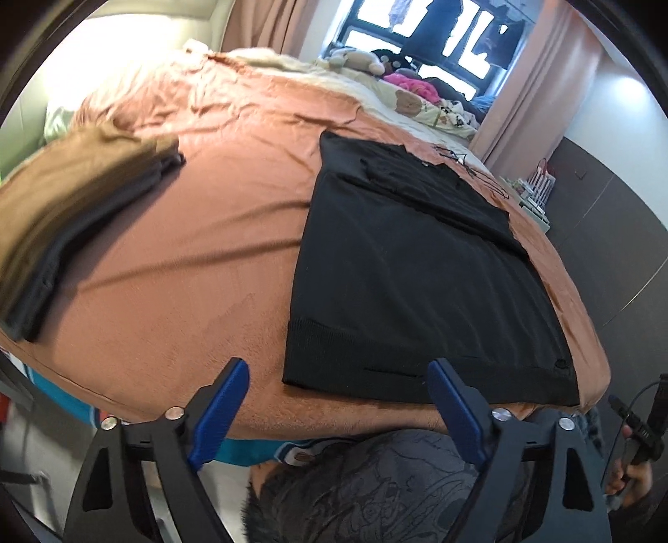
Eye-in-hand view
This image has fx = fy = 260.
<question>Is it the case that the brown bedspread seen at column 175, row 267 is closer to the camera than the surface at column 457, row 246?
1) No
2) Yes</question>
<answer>2)</answer>
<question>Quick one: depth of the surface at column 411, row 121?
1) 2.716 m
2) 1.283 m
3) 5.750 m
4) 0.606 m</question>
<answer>2)</answer>
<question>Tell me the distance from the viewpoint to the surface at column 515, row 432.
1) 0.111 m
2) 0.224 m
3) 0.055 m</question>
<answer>3)</answer>
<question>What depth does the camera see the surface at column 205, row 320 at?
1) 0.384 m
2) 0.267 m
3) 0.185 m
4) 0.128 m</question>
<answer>3)</answer>
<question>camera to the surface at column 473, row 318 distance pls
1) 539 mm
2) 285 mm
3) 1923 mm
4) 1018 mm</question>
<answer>2)</answer>
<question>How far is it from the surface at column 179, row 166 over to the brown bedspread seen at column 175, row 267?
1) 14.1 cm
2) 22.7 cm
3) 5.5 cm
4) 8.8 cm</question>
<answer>2)</answer>
